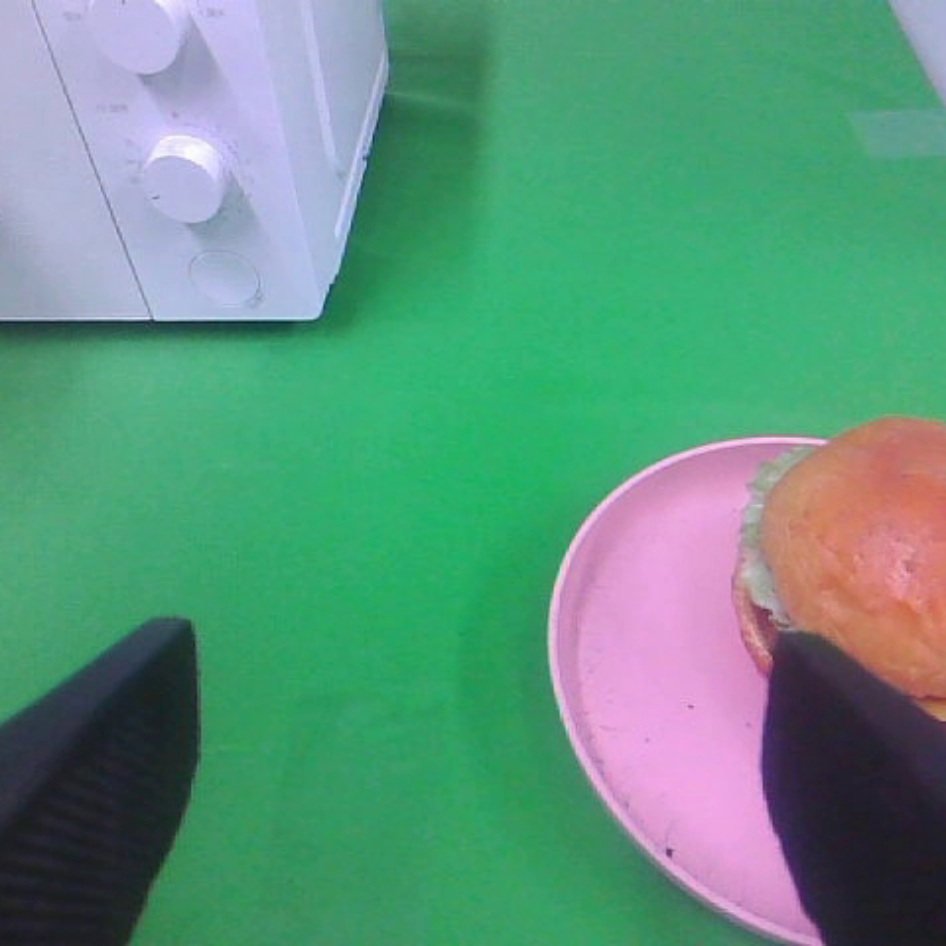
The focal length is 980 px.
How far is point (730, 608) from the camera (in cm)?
41.2
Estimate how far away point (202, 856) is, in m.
0.358
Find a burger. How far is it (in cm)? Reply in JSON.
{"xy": [905, 540], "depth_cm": 31.7}
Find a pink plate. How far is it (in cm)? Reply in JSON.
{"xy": [659, 684], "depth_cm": 39.0}
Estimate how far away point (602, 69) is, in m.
0.715
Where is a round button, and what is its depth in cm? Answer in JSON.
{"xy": [138, 34], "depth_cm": 39.7}
